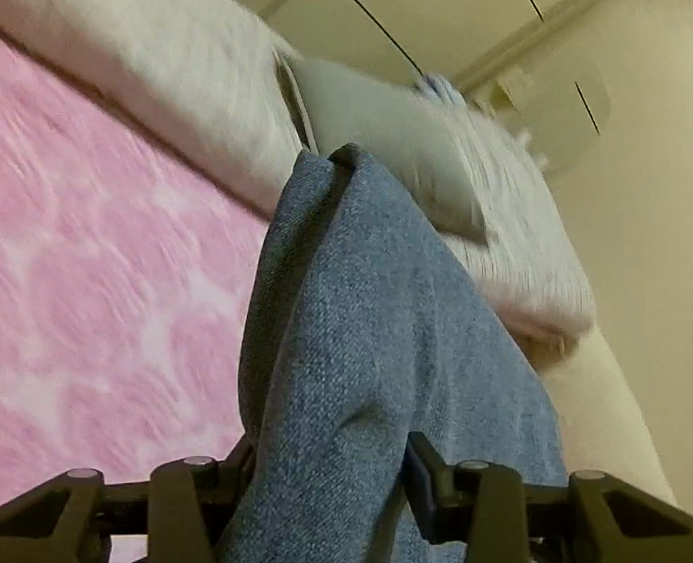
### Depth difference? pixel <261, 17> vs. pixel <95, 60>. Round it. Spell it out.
one hundred twenty-seven centimetres

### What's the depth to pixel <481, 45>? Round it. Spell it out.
two hundred five centimetres

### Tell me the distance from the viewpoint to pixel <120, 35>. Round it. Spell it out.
fifty-three centimetres

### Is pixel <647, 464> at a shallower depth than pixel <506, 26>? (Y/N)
Y

